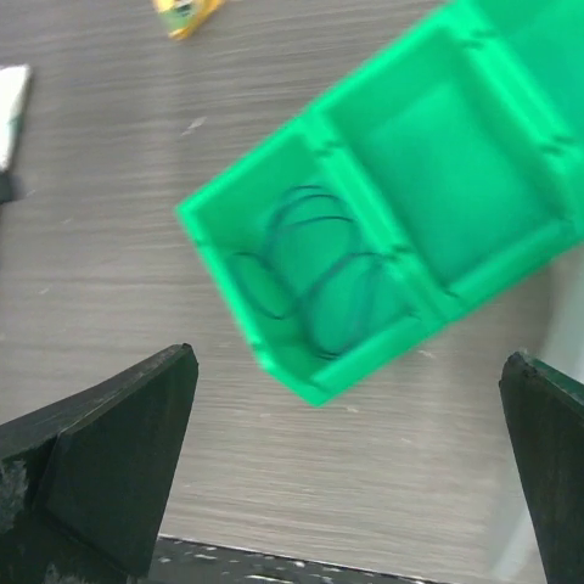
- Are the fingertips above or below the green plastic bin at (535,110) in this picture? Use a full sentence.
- In the picture, the fingertips are below the green plastic bin at (535,110).
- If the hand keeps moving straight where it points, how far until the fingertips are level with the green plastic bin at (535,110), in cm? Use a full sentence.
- In the gripper's forward direction, the gap from the tips to the green plastic bin at (535,110) measures 22 centimeters.
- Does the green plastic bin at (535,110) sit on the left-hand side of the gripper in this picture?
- No
